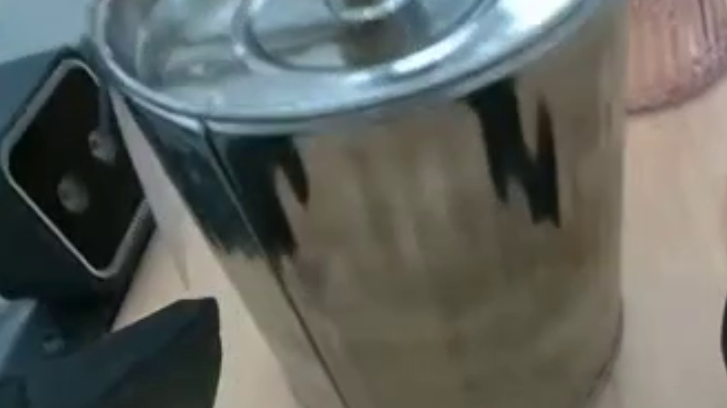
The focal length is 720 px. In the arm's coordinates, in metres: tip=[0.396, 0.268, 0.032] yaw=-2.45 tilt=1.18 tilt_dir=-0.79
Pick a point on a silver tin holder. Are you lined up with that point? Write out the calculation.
Silver tin holder: pixel (371, 147)
Going straight down, the gripper lands at: (477, 316)
Offset right in the image ≈ -0.006 m
Offset up in the image ≈ -0.004 m
Image right, in the arm's axes = (cos(yaw), sin(yaw)) = (cos(-2.45), sin(-2.45)) = (-0.770, -0.638)
Image up, in the arm's axes = (-sin(yaw), cos(yaw)) = (0.638, -0.770)
Move = offset right × image right + offset up × image up = -0.006 × (-0.770, -0.638) + (-0.004) × (0.638, -0.770) = (0.002, 0.007) m
Goal = tip + move = (0.396, 0.268) + (0.002, 0.007) = (0.398, 0.275) m
Length of the move = √(0.002² + 0.007²) = 0.007 m
Lined up (within 0.02 m)? 0.007 < 0.02, so yes
